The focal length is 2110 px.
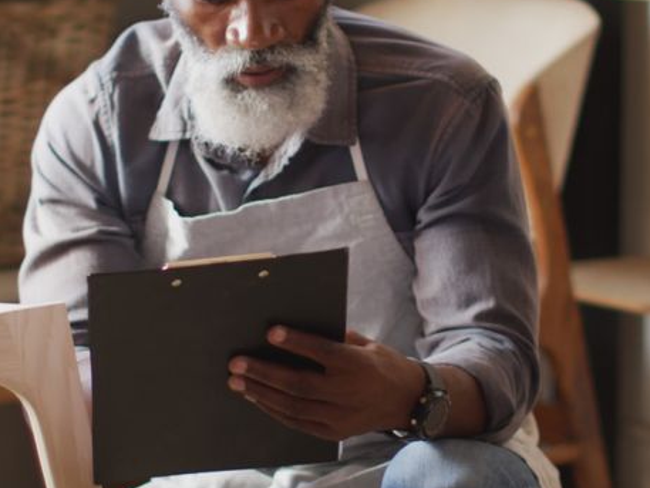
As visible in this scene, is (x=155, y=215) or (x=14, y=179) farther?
(x=14, y=179)

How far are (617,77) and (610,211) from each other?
22 centimetres

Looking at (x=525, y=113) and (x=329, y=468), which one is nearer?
(x=329, y=468)

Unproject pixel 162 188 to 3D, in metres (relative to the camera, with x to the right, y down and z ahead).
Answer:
(-0.16, -0.05, 2.08)

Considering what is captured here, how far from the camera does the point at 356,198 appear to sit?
6.73ft

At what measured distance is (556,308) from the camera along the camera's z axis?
2997 millimetres

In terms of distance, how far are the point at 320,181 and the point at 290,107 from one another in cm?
10

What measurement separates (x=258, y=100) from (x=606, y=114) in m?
1.55

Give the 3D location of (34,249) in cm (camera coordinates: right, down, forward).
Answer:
(-28, 1, 206)

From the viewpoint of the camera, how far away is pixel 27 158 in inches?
123

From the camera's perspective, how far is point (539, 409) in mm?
3063

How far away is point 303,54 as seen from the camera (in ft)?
6.56

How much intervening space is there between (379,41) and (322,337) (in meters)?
0.43

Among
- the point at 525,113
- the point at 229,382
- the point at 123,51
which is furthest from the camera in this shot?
the point at 525,113

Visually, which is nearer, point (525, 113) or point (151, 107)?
point (151, 107)

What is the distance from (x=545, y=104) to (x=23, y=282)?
3.68 ft

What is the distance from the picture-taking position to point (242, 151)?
2.06 m

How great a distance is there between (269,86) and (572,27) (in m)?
1.12

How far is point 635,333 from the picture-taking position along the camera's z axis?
353 centimetres

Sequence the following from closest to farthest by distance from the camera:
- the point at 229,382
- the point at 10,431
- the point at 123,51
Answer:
the point at 229,382 < the point at 123,51 < the point at 10,431

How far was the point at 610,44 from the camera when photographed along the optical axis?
135 inches

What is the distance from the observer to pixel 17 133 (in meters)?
3.12

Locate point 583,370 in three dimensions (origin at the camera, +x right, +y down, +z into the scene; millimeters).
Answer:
(374, 183, 3050)
